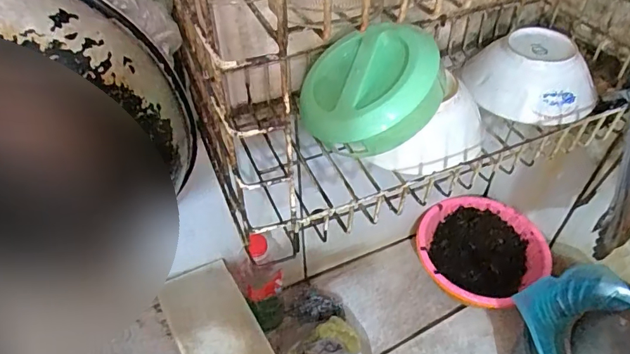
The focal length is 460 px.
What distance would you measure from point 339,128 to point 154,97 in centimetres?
17.3

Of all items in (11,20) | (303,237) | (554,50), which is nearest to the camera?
(11,20)

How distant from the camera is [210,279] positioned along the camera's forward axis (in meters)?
0.668

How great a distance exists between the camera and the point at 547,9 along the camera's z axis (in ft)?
2.058

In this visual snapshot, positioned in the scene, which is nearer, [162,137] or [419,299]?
[162,137]

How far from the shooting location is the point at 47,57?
0.294 m

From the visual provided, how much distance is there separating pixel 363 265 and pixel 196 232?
34.8 centimetres

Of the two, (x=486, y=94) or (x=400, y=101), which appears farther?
(x=486, y=94)

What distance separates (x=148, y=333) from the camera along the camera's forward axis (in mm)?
765

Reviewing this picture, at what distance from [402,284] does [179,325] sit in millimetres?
392

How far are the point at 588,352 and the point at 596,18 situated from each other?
42.7 centimetres

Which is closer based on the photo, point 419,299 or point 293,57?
point 293,57

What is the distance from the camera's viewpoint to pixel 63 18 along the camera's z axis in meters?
0.298

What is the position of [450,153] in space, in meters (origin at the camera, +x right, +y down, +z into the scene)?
(0.135, -0.023, 0.462)

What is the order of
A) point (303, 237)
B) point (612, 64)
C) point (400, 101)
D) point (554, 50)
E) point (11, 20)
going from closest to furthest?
point (11, 20)
point (400, 101)
point (554, 50)
point (612, 64)
point (303, 237)

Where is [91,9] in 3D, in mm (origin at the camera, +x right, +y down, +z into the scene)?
(-152, -113, 314)

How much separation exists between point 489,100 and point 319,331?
16.22 inches

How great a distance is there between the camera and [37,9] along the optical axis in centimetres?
29.0

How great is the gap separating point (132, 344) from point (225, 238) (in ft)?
0.907

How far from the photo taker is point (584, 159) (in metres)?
0.693

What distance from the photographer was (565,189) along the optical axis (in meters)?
0.758

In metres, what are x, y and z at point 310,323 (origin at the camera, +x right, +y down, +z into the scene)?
(-0.008, 0.235, 0.739)

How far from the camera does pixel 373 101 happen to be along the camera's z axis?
17.26 inches
